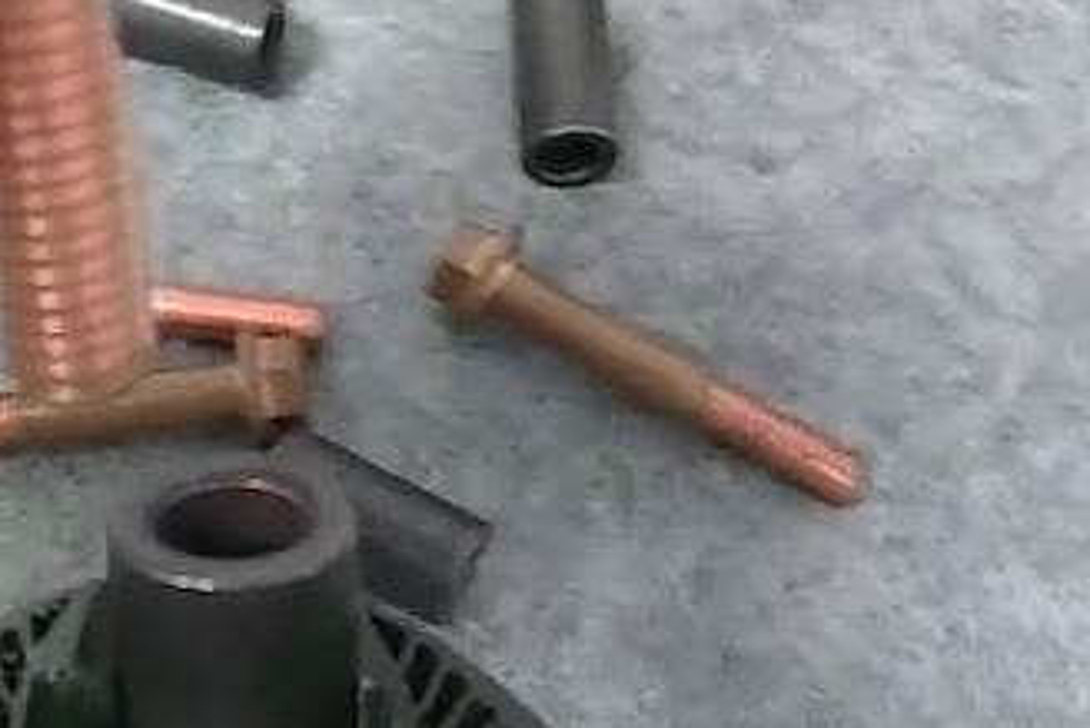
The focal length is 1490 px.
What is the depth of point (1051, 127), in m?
0.27
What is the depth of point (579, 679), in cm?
23.1
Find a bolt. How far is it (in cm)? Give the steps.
Location: (480, 277)
Endpoints: (440, 259), (859, 461)
Apparent size = √((859 - 440)² + (461 - 259)²) = 465 px
Physical size ≈ 7.3 cm
Depth = focal length · physical size / apparent size = 1490 · 7.3 / 465 = 23.4 cm
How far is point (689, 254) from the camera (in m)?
0.26
